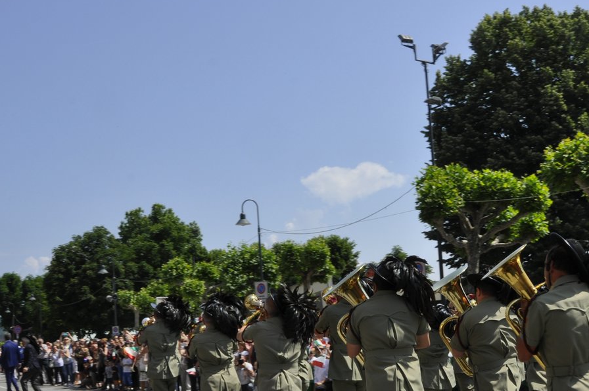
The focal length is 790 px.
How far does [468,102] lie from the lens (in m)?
34.7

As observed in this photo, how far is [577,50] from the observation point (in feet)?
113

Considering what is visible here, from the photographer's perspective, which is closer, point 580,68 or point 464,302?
point 464,302

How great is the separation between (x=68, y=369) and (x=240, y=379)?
16.8 meters

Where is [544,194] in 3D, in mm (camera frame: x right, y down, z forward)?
(8101, -38, 25464)

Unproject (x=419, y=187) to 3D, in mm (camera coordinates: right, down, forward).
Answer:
(3903, -239, 24740)

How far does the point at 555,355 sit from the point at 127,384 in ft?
76.3

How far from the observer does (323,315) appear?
8.02 m

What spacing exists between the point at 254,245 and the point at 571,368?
43059 mm

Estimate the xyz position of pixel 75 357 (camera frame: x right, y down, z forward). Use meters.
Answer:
(-9.09, 6.74, 32.66)

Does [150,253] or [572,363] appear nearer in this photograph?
[572,363]

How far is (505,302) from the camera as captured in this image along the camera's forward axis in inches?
278

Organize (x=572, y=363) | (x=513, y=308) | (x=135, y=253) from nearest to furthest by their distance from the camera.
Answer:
(x=572, y=363) < (x=513, y=308) < (x=135, y=253)

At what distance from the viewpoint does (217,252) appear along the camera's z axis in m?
53.8

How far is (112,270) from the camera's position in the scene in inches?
2567

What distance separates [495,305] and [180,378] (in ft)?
53.8

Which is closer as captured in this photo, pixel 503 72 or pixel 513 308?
pixel 513 308

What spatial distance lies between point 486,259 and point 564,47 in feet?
31.6

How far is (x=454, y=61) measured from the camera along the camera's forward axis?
36259 mm

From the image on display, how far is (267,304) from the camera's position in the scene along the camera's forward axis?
8048 mm

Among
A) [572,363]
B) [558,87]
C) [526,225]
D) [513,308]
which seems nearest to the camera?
[572,363]

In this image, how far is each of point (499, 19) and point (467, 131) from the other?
18.8 feet

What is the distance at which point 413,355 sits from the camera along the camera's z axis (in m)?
6.02
